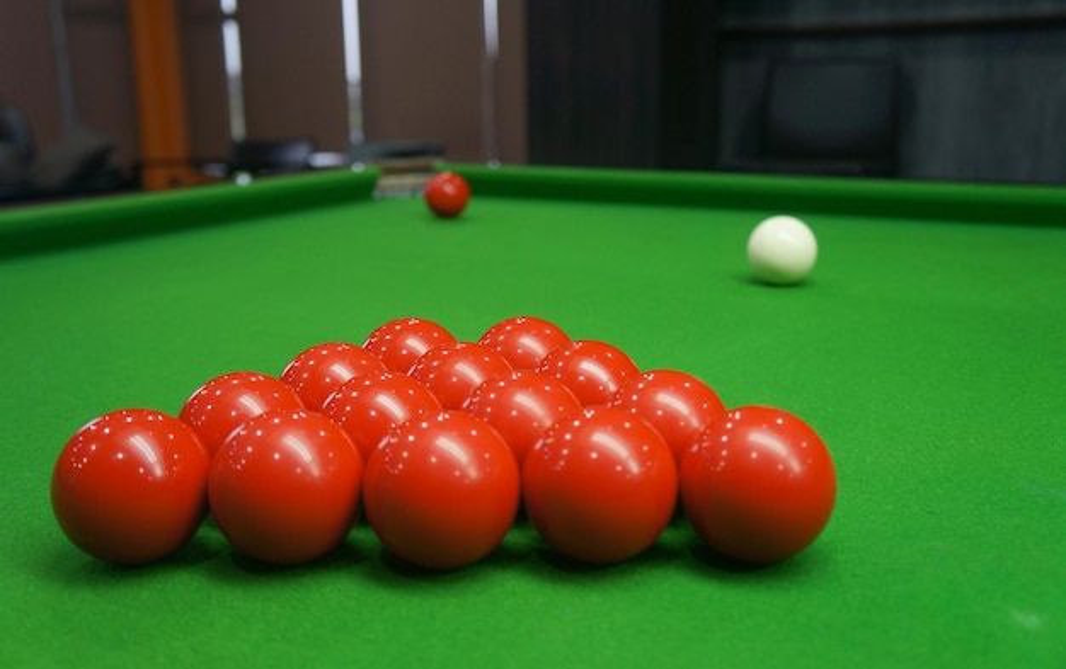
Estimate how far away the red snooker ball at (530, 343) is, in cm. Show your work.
Opposite edges: (479, 341), (570, 341)
True size ≈ 4.3 cm
Size in the image = 570 − 479 = 91 px
Focal length ≈ 1240 px
Distance from the camera = focal length × true size ÷ size in the image = 1240 × 4.3 ÷ 91 = 58.6 cm
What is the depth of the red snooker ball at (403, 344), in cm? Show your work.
Opposite edges: (385, 365), (443, 327)
True size ≈ 3.4 cm
Size in the image = √((443 − 385)² + (365 − 327)²) = 69 px
Distance from the camera = focal length × true size ÷ size in the image = 1240 × 3.4 ÷ 69 = 61.1 cm
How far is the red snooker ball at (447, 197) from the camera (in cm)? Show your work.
Opposite edges: (423, 194), (470, 194)
True size ≈ 5.1 cm
Size in the image = 470 − 423 = 47 px
Distance from the camera = focal length × true size ÷ size in the image = 1240 × 5.1 ÷ 47 = 134.6 cm
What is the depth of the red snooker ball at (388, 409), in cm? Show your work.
Opposite edges: (321, 411), (440, 406)
True size ≈ 4.6 cm
Size in the image = √((440 − 321)² + (411 − 406)²) = 119 px
Distance from the camera = focal length × true size ÷ size in the image = 1240 × 4.6 ÷ 119 = 47.9 cm
